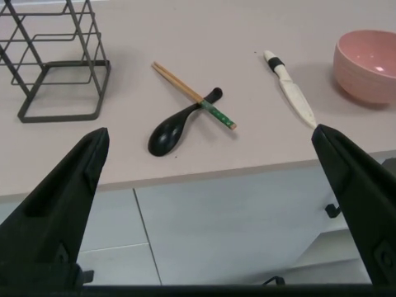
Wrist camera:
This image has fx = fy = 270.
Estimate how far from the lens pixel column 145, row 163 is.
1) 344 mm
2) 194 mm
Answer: 1
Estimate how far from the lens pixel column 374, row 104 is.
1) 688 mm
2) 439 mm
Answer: 2
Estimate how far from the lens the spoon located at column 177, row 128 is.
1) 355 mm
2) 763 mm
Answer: 1
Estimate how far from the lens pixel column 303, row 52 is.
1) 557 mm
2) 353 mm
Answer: 1
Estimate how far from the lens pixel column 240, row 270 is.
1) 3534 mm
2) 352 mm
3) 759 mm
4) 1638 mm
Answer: 3
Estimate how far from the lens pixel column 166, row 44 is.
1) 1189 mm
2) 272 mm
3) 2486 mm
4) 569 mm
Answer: 4
